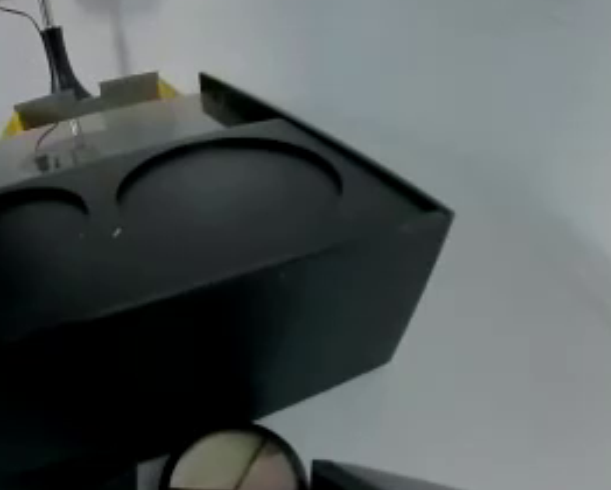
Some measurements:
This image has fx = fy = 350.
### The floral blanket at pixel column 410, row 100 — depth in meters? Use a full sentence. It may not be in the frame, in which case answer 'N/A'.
N/A

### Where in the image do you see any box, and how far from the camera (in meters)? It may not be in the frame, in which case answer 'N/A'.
column 138, row 283, 0.082 meters

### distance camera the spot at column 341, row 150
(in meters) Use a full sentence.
From the viewpoint of this photo, the spot at column 341, row 150 is 0.151 meters away.

